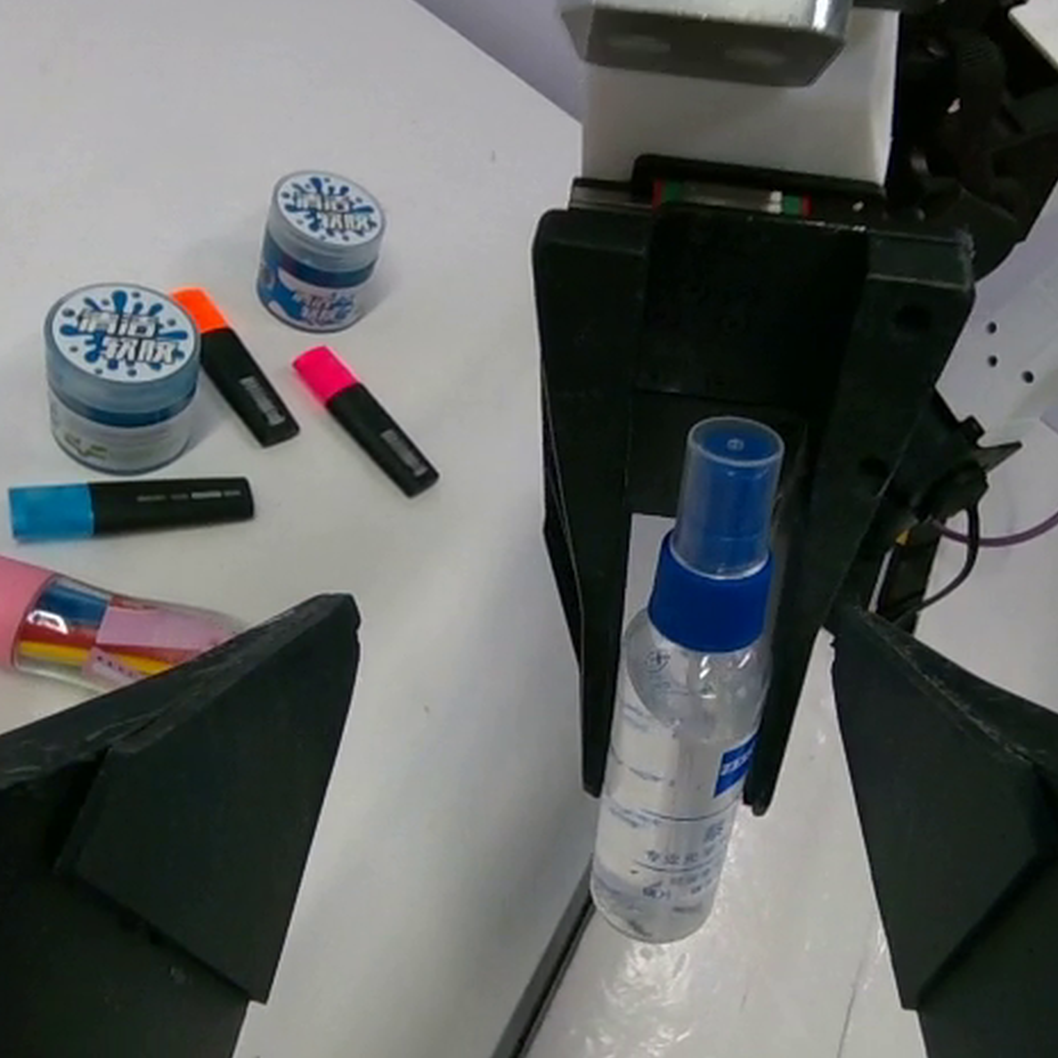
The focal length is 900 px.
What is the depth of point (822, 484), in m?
0.18
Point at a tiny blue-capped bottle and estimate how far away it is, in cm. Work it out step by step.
Location: (694, 657)
Edge pixels: (621, 669), (763, 689)
Apparent size = √((763 − 621)² + (689 − 669)²) = 143 px
Real size ≈ 2.9 cm
Depth = focal length × real size / apparent size = 900 × 2.9 / 143 = 18.3 cm
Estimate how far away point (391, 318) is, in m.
0.58
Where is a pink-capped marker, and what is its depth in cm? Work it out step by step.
Location: (322, 372)
Edge pixels: (306, 354), (426, 488)
Apparent size = √((426 − 306)² + (488 − 354)²) = 180 px
Real size ≈ 10.6 cm
Depth = focal length × real size / apparent size = 900 × 10.6 / 180 = 53.0 cm
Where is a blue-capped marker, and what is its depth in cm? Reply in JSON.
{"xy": [49, 514], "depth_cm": 40.4}
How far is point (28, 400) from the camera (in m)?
0.44
